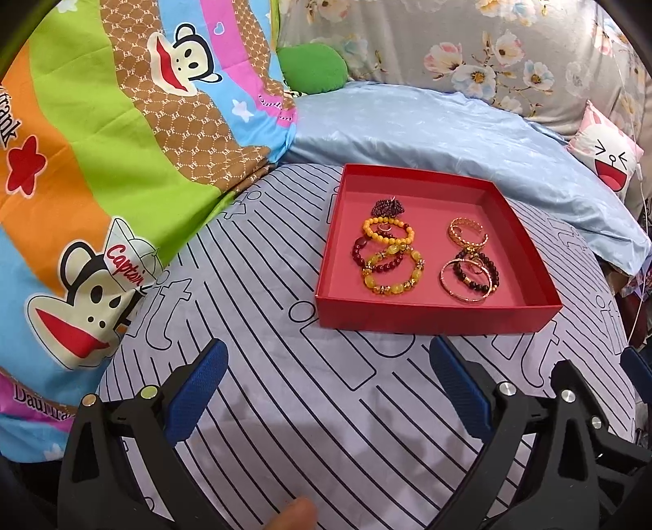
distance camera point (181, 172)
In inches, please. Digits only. 13.5
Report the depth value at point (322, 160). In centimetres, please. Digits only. 49.7
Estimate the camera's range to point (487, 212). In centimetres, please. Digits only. 33.0
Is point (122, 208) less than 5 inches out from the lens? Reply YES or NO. NO
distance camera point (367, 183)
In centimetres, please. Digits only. 36.3
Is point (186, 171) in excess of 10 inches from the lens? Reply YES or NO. YES
